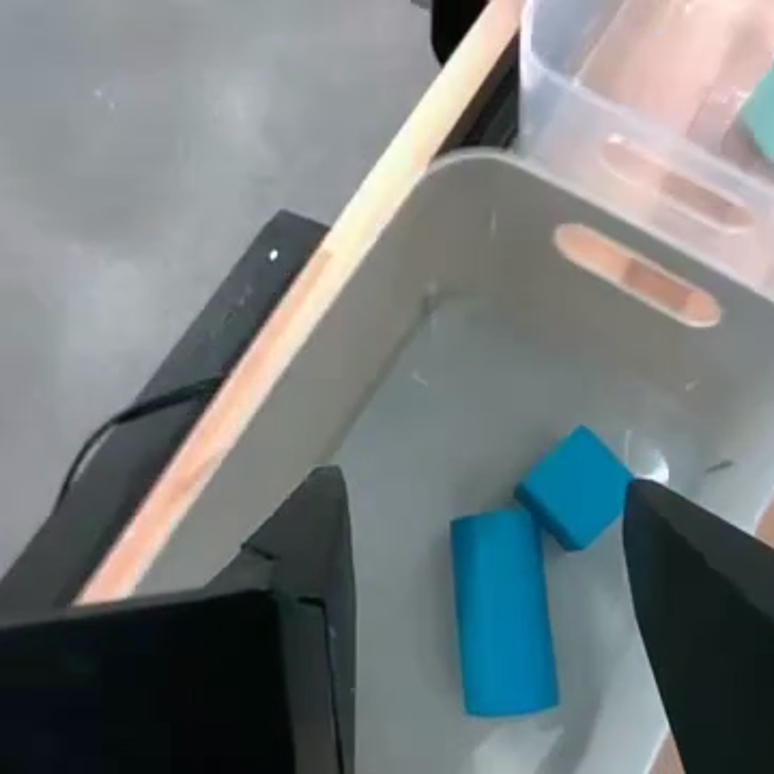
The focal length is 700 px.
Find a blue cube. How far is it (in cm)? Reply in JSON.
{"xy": [575, 484], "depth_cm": 22.6}
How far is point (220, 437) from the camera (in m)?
0.248
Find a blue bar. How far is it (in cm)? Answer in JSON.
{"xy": [502, 641], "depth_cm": 21.3}
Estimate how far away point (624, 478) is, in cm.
22.8
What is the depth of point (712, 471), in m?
0.255
